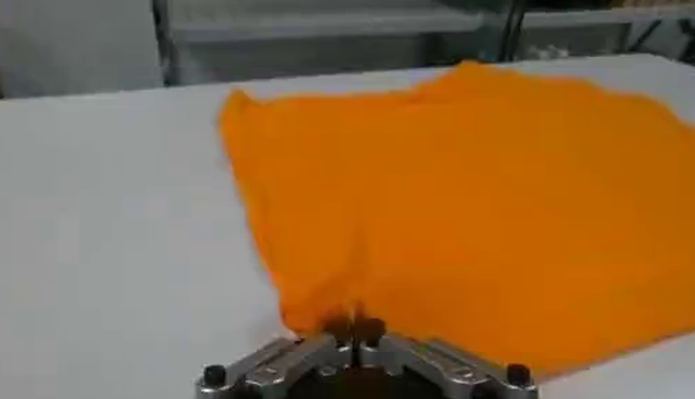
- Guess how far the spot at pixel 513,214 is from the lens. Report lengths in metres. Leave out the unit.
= 0.386
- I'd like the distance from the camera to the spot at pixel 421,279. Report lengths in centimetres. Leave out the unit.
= 31.0
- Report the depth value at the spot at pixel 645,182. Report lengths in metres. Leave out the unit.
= 0.446
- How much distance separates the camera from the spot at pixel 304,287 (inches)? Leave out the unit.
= 11.5
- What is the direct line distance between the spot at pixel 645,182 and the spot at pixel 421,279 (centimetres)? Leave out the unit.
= 27.9
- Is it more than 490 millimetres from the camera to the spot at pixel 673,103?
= Yes
